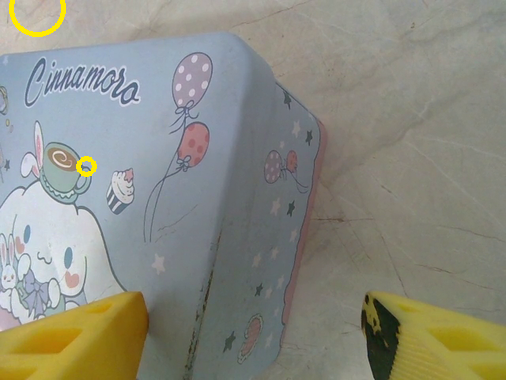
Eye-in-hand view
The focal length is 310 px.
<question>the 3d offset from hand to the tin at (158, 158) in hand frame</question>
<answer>2.9 centimeters to the left, 3.9 centimeters up and 2.1 centimeters forward to reach the tin at (158, 158).</answer>
